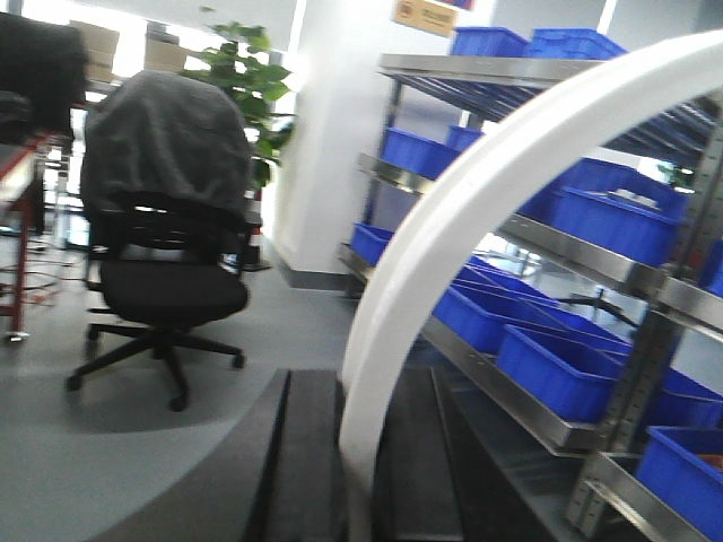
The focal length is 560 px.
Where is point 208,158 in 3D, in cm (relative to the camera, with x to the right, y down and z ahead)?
(-53.9, -33.6, 215.0)

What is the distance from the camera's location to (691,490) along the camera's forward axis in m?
1.33

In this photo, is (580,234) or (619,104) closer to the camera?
(619,104)

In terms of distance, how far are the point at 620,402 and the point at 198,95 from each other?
1.76m

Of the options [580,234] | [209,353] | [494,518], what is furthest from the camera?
[209,353]

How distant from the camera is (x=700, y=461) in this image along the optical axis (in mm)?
1318

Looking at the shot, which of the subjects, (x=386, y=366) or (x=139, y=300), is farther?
(x=139, y=300)

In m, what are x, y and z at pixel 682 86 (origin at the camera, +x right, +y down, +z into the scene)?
(0.047, -0.022, 0.080)

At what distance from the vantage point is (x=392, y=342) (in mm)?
84

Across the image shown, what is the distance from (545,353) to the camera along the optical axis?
1762 millimetres

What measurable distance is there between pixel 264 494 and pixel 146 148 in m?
2.16

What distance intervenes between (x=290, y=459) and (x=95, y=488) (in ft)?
5.88

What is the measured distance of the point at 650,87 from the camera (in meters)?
0.08

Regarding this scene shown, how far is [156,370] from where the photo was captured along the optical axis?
2.26 m

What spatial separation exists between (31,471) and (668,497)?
5.585 feet

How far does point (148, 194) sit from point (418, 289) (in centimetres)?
216.1

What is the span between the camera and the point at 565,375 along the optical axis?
1681 mm

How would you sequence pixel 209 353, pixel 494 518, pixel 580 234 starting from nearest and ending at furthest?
1. pixel 494 518
2. pixel 580 234
3. pixel 209 353

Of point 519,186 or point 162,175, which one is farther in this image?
point 162,175

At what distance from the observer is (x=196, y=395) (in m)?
2.14

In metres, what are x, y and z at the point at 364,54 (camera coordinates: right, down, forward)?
(0.079, -1.025, 3.009)

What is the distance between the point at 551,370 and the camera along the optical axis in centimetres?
173.4

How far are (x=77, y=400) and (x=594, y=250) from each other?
175.7 cm
